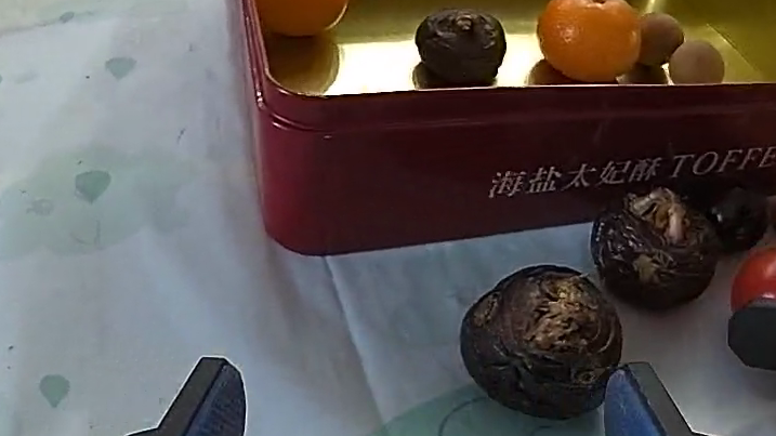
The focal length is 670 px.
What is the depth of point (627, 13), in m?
0.246
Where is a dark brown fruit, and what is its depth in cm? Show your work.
Position in the image: (463, 45)
Edges: (417, 47), (505, 47)
Size in the image = 505 - 417 = 88 px
True size ≈ 3.3 cm
Depth = focal length × true size / size in the image = 670 × 3.3 / 88 = 25.1 cm
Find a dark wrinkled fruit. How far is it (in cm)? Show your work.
Position in the image: (541, 343)
Edges: (512, 408), (572, 269)
Size in the image = √((572 - 512)² + (408 - 269)²) = 151 px
True size ≈ 3.5 cm
Depth = focal length × true size / size in the image = 670 × 3.5 / 151 = 15.5 cm
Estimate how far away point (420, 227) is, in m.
0.184
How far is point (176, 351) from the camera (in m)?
0.152
